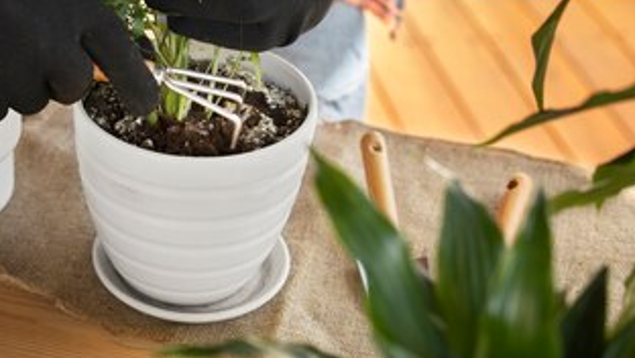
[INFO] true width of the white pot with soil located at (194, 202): 15.1 cm
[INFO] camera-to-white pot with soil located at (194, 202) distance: 110.3 cm
